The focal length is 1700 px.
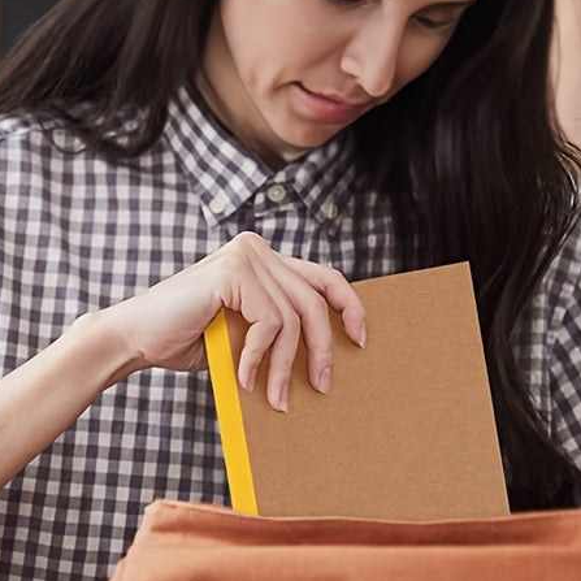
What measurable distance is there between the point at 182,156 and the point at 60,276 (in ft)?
0.45

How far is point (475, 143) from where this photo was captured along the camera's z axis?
131 centimetres

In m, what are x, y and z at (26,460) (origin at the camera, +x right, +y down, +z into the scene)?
(-0.16, 0.10, 1.01)

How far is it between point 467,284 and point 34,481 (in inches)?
15.1

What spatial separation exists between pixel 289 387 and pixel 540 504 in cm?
41

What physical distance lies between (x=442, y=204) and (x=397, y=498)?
43cm

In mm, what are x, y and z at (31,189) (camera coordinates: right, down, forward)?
(-186, -73, 1222)

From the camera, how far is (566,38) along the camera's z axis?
4.07 m

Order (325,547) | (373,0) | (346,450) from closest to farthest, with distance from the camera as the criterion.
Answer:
(325,547) < (346,450) < (373,0)

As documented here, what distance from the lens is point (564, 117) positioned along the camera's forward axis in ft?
12.4

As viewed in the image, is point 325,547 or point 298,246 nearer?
point 325,547

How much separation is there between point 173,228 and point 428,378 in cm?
36

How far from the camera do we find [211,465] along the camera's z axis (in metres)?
1.20

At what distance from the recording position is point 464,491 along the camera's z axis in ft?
3.08

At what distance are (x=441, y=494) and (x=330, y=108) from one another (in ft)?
1.27

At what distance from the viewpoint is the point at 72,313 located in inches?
47.4

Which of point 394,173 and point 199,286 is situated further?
point 394,173

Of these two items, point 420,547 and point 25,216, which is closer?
point 420,547

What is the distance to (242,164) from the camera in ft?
4.14

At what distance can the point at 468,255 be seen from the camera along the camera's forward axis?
1.28 m

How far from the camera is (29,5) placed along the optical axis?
630cm

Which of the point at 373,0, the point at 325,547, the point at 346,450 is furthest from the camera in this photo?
the point at 373,0

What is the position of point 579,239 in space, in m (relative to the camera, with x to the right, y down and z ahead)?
(0.22, -0.04, 1.29)
